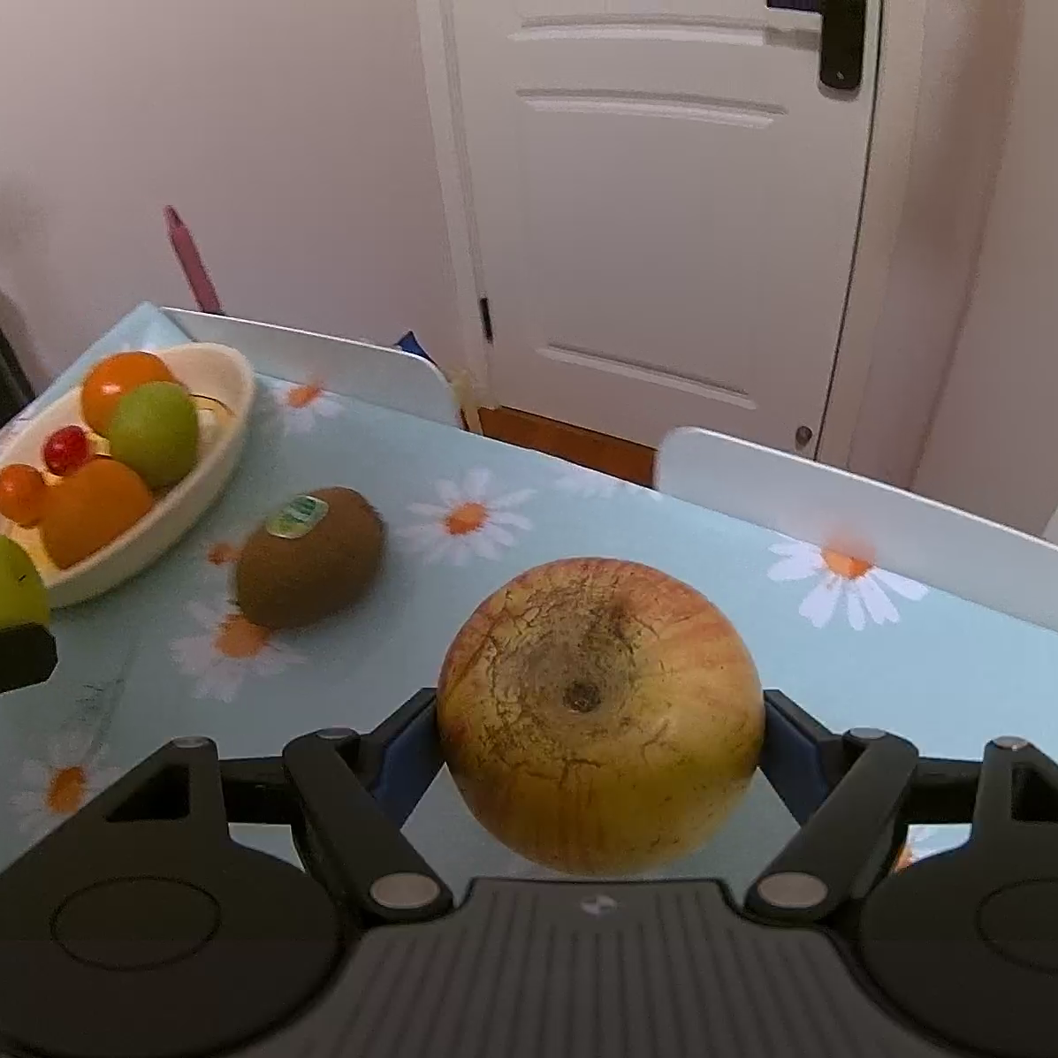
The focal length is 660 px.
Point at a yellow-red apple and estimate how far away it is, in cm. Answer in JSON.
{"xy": [600, 721], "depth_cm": 10.5}
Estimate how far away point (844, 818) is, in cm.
6.9
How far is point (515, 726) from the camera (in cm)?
10.6
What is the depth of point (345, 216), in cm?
101.0
